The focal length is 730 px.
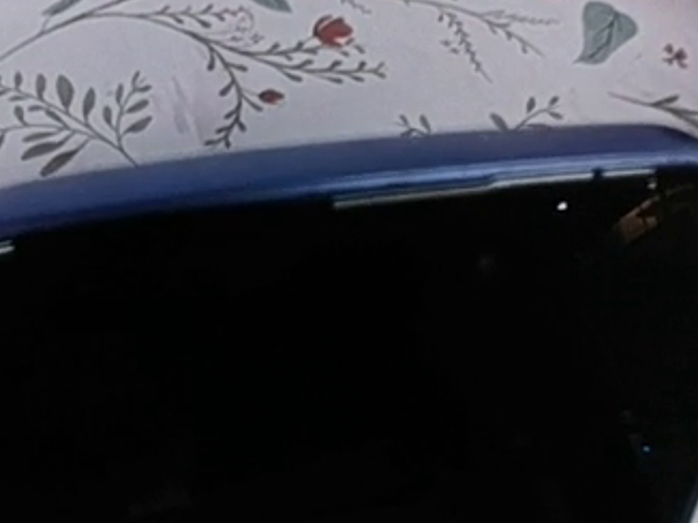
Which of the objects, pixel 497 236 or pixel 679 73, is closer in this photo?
pixel 497 236

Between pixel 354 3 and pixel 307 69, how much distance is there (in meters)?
0.031

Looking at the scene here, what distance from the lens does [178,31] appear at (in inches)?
7.98

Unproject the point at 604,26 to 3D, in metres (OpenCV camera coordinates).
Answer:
(0.084, -0.079, 0.224)

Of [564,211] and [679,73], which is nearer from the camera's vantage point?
[564,211]

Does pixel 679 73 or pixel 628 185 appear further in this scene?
pixel 679 73

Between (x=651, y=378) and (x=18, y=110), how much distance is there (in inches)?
7.13

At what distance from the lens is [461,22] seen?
0.216 m

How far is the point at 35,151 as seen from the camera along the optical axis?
0.598 ft

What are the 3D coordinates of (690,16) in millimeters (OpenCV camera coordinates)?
(121, -90, 233)

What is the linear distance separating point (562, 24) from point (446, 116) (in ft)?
0.193

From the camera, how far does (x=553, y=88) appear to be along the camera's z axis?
0.210 m

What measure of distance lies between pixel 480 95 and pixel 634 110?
0.050 metres

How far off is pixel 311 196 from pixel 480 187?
1.2cm

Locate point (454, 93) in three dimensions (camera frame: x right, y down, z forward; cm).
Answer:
(3.0, -4.8, 20.4)

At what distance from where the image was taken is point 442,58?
0.209m

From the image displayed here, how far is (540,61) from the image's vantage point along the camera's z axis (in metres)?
0.214

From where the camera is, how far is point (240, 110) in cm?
19.4

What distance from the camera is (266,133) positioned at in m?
0.191

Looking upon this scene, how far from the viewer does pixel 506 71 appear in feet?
0.688
